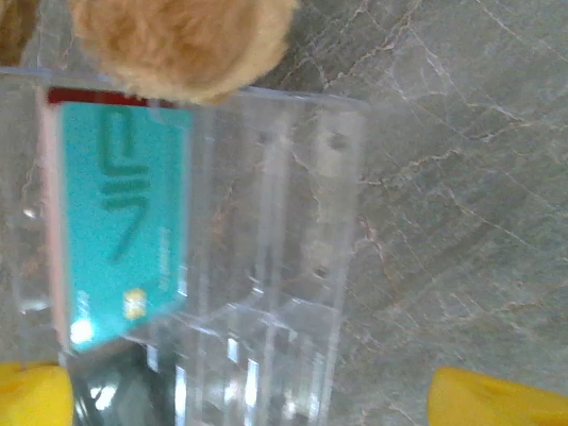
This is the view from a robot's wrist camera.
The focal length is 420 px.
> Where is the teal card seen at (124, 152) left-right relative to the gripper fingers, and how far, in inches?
Left 1.6 inches
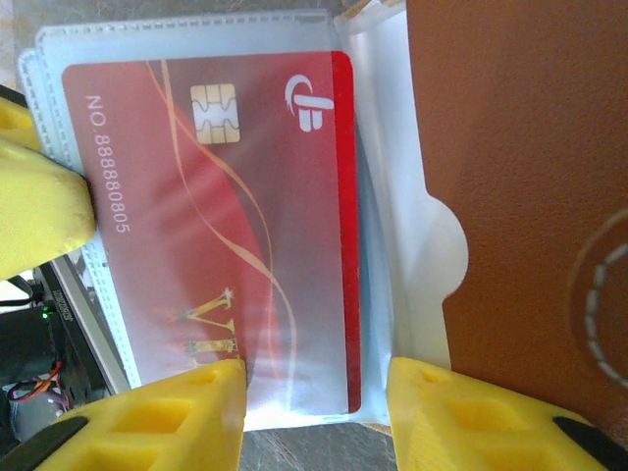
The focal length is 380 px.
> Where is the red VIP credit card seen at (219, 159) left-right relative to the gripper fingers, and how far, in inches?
Left 0.7 inches
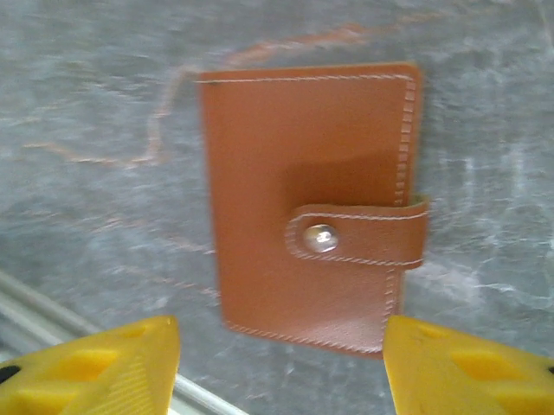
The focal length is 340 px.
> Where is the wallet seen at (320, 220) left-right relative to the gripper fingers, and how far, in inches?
Right 0.5 inches
